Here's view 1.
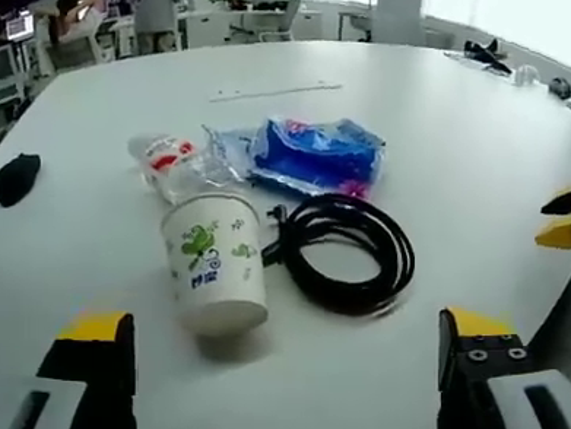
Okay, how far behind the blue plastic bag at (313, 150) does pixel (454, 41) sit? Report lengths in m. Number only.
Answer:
1.798
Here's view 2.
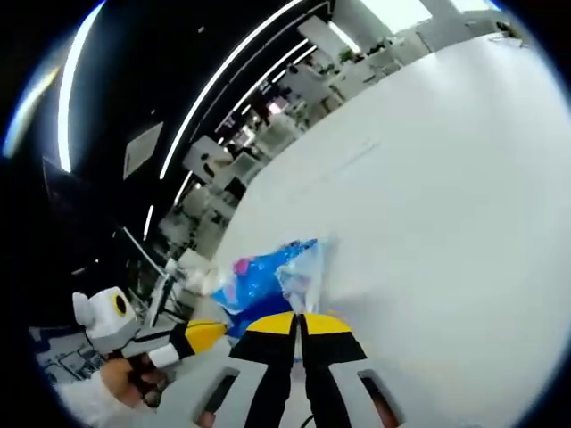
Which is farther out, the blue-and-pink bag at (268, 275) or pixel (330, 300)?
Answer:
pixel (330, 300)
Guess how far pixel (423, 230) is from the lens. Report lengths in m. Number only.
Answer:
0.183
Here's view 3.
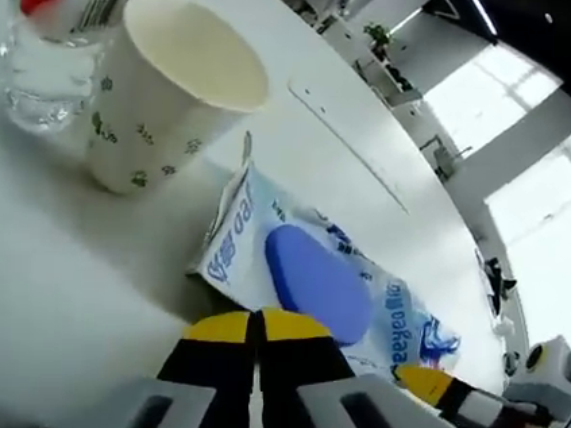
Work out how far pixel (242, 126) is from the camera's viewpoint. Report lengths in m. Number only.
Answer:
0.227
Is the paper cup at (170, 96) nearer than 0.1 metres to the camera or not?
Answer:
Yes
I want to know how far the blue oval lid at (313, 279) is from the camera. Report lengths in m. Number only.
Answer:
0.179
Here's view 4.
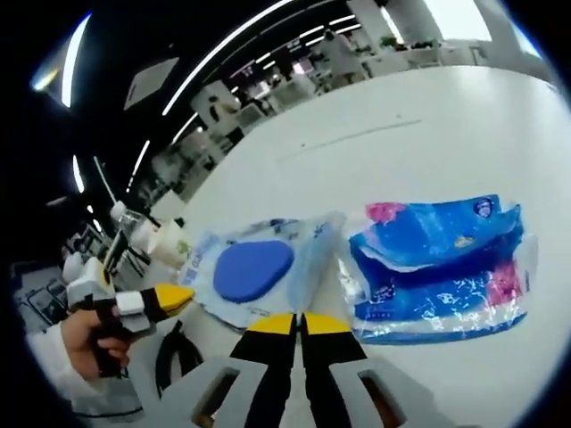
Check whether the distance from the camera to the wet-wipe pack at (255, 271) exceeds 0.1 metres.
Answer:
Yes
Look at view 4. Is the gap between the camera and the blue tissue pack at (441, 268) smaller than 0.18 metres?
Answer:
Yes
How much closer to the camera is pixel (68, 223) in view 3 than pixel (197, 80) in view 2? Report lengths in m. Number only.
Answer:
2.473
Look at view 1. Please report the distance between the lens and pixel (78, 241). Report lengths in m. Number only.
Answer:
0.248
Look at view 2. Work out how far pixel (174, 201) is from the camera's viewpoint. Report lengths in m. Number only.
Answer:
4.499
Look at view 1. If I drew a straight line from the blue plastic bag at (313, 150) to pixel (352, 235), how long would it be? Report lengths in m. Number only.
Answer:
0.104
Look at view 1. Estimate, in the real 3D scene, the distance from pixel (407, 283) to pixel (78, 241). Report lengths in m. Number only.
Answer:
0.293
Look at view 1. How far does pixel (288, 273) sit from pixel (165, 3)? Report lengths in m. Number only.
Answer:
2.810
